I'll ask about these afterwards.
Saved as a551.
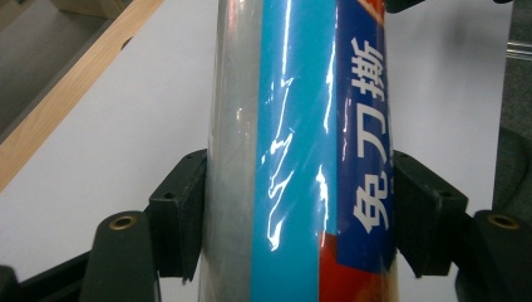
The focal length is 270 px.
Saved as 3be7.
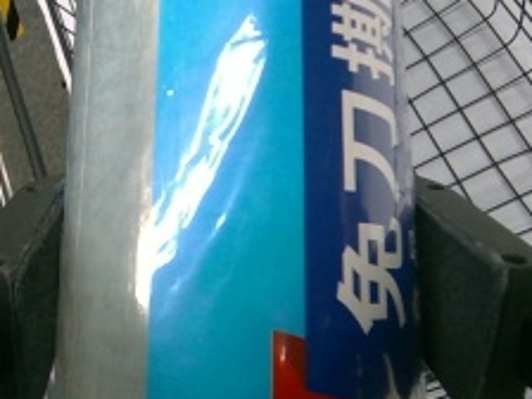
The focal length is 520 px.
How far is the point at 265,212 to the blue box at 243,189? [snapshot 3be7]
Roughly 0.4 centimeters.

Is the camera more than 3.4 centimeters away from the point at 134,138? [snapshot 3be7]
Yes.

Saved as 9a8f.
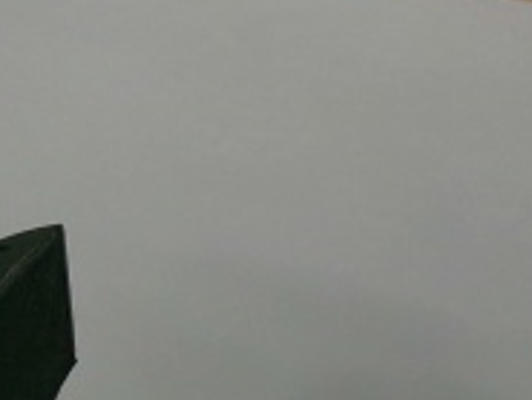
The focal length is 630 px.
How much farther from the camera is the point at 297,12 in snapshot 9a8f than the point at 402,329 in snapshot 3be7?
28.8 centimeters.

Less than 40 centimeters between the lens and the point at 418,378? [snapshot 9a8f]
Yes.

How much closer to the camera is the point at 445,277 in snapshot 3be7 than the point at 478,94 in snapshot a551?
19.7 centimeters.

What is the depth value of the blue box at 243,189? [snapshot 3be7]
Roughly 6.2 centimeters.

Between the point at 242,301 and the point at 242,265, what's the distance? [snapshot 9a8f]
Roughly 1.5 centimeters.

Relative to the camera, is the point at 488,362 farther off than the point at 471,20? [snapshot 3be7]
No.

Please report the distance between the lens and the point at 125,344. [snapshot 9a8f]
Roughly 18.4 centimeters.

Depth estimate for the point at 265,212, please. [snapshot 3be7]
Roughly 6.2 centimeters.

